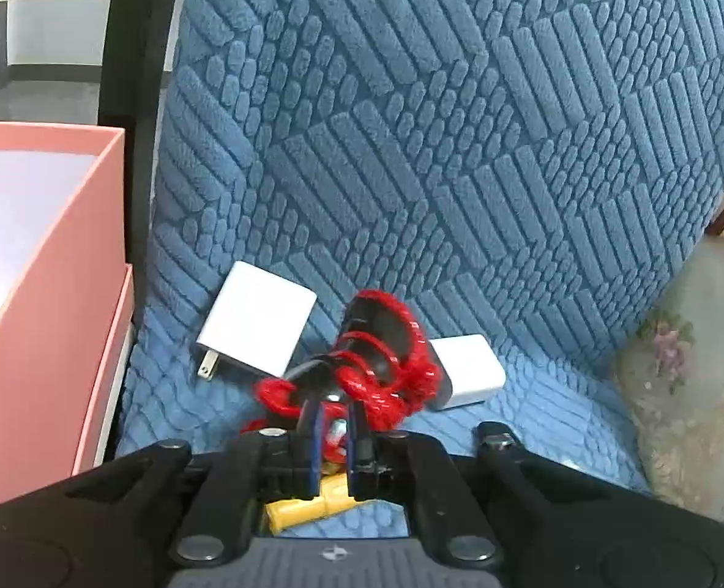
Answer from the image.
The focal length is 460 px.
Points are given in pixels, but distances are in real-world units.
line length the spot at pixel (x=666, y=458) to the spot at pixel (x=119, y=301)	37cm.
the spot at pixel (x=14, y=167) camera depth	18cm.
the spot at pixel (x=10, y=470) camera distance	10cm.
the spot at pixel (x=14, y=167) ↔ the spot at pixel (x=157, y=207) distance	8cm.
